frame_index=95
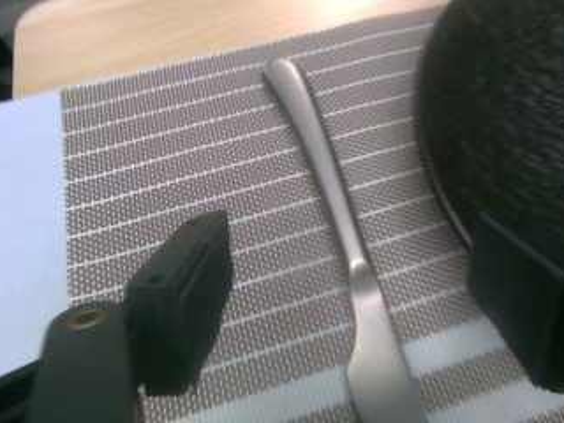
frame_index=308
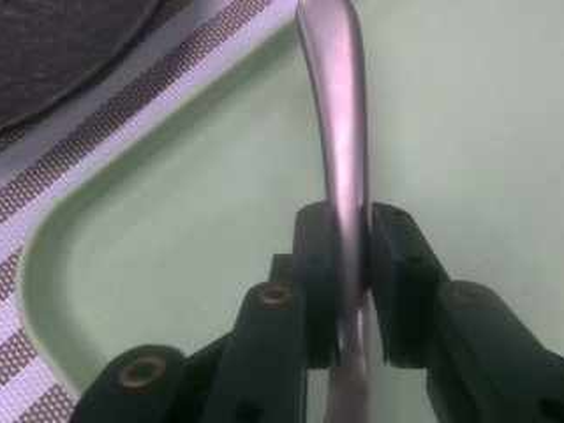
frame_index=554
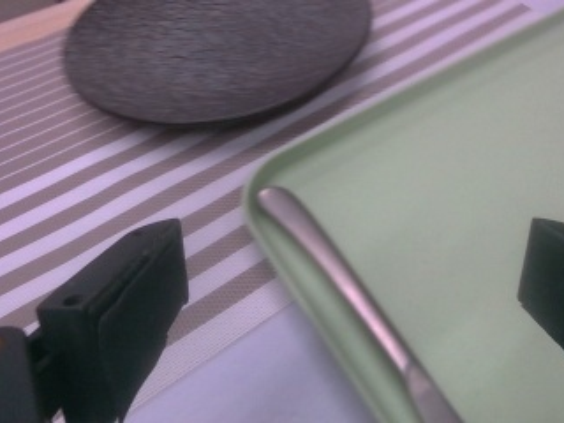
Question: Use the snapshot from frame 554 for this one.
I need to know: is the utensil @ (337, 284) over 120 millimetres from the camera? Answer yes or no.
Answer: yes

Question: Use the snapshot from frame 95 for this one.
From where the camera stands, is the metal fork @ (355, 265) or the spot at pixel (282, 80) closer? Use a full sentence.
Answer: Checking the metal fork @ (355, 265) against the spot at pixel (282, 80), the one with less depth is the metal fork @ (355, 265).

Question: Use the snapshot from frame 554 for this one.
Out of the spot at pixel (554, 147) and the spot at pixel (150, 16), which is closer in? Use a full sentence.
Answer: Checking the spot at pixel (554, 147) against the spot at pixel (150, 16), the one with less depth is the spot at pixel (554, 147).

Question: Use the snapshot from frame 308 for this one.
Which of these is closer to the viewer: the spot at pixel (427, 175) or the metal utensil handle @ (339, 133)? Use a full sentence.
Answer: Depth-wise, of the spot at pixel (427, 175) and the metal utensil handle @ (339, 133), the nearer is the metal utensil handle @ (339, 133).

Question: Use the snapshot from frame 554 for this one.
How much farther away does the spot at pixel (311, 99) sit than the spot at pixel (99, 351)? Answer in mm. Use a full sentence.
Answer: Relative to the camera, the spot at pixel (311, 99) is deeper than the spot at pixel (99, 351) by 177 millimetres.

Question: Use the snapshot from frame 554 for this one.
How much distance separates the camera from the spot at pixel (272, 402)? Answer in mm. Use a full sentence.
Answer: From where the picture was taken, the spot at pixel (272, 402) is about 150 millimetres away.

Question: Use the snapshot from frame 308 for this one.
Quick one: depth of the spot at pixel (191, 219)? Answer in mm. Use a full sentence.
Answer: The camera sees the spot at pixel (191, 219) at a depth of 139 millimetres.

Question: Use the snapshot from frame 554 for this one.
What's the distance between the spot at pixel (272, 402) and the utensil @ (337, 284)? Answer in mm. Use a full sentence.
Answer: The utensil @ (337, 284) lies at a distance from the spot at pixel (272, 402) of about 55 millimetres.

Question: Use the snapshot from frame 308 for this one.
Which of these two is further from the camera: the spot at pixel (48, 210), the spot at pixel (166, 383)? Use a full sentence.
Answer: When the spot at pixel (48, 210) and the spot at pixel (166, 383) are compared by camera distance, the farther is the spot at pixel (48, 210).

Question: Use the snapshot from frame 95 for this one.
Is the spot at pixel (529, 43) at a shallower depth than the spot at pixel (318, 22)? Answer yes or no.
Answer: yes

